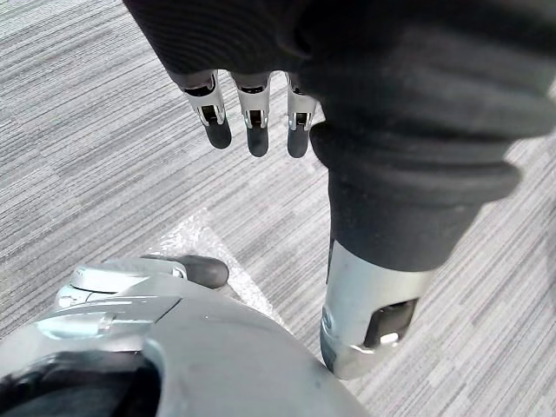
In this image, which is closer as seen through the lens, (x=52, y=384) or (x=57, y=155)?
(x=52, y=384)

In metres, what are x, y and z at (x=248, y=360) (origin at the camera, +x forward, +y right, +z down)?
(0.085, -0.012, 0.046)

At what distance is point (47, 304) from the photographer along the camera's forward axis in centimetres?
47.7

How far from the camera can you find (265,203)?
1.909 feet

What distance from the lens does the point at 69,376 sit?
73mm

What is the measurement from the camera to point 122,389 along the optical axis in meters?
0.070

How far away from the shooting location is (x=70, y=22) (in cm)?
52.9

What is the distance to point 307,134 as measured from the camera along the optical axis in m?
0.178

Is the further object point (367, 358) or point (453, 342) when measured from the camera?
point (453, 342)

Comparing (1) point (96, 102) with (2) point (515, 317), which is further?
(2) point (515, 317)

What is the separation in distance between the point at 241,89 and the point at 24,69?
643 millimetres

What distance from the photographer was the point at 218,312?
11.7cm

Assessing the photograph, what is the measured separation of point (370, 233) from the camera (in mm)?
68

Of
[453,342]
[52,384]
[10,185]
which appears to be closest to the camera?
[52,384]

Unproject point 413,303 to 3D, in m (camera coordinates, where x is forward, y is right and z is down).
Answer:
(0.078, 0.038, 0.026)

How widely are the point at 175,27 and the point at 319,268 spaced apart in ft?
1.850

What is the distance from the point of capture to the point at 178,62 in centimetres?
8.9

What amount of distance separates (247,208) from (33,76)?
485 millimetres

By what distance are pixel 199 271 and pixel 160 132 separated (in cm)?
29.7

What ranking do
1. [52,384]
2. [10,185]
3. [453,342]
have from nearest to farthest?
[52,384] → [10,185] → [453,342]

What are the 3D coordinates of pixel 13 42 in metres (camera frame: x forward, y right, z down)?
(0.503, -0.537, -0.344)

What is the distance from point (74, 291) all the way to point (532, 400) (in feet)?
3.581
